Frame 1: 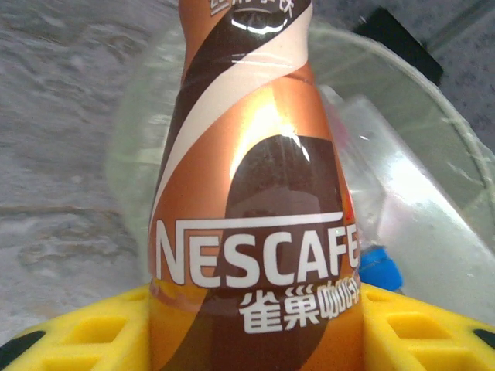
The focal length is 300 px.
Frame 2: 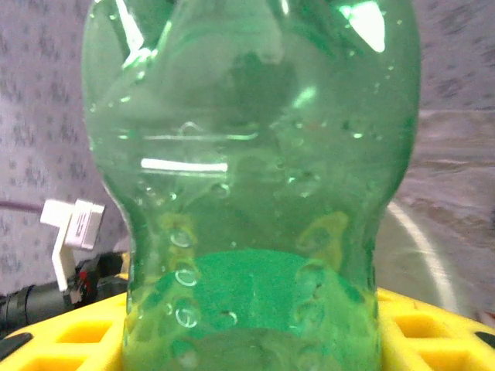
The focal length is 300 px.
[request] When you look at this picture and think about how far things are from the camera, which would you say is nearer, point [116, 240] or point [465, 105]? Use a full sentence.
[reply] In this photo, of point [116, 240] and point [465, 105], the one closer to the camera is point [465, 105].
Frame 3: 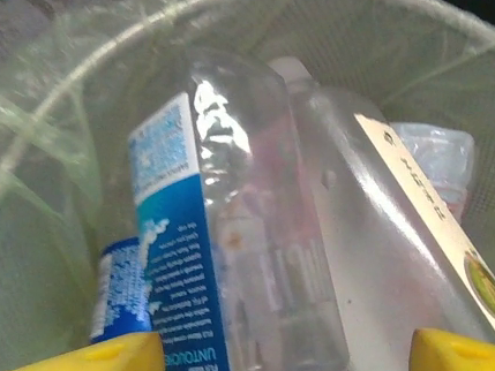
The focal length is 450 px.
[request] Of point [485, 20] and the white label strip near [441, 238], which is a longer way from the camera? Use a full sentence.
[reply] Ranking point [485, 20] and the white label strip near [441, 238] by depth, the farther comes out as point [485, 20].
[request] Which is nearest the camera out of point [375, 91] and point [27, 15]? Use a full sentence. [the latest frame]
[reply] Between point [375, 91] and point [27, 15], the lens is nearest to point [375, 91].
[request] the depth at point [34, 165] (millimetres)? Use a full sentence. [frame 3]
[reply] Point [34, 165] lies at roughly 145 millimeters from the camera.
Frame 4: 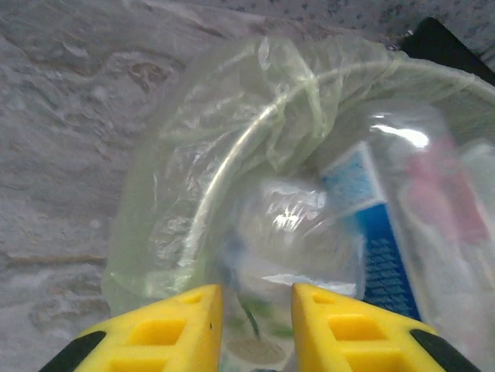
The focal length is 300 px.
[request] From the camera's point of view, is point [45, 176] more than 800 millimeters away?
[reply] no
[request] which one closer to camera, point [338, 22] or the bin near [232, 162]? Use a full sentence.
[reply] Between point [338, 22] and the bin near [232, 162], the one that comes first in depth is the bin near [232, 162].
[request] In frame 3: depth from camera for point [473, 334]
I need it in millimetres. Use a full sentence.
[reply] The depth of point [473, 334] is 143 millimeters.
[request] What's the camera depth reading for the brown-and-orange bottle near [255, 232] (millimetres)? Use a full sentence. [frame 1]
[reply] The range from the camera to the brown-and-orange bottle near [255, 232] is 57 millimeters.
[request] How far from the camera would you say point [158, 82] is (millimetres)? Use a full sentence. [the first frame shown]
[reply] By my estimate, point [158, 82] is 147 millimeters from the camera.
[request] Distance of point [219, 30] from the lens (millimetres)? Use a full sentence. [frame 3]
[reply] Point [219, 30] sits 175 millimeters from the camera.
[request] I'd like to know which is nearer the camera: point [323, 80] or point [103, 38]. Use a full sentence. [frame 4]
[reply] From the camera's viewpoint, the closer of point [323, 80] and point [103, 38] is point [323, 80].
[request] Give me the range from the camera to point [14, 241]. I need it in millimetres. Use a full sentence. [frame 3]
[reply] From where the picture was taken, point [14, 241] is about 138 millimeters away.
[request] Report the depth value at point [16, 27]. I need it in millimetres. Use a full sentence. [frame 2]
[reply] Point [16, 27] lies at roughly 569 millimeters from the camera.
